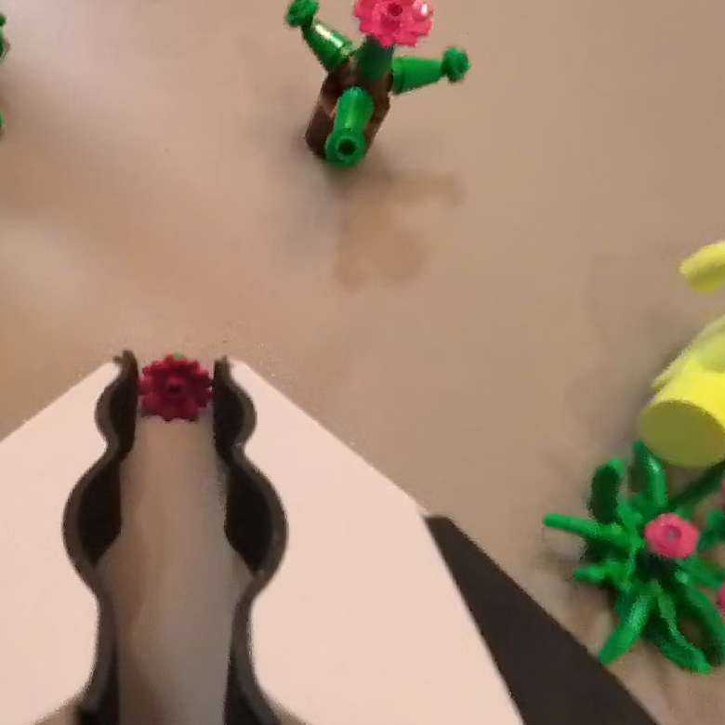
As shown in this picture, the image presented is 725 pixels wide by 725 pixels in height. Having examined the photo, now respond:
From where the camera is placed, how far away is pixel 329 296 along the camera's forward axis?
0.561ft

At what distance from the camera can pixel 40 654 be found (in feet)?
0.218

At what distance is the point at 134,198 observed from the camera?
0.165m

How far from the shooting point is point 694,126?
220 millimetres

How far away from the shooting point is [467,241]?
0.614 feet

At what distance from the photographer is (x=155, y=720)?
0.128m
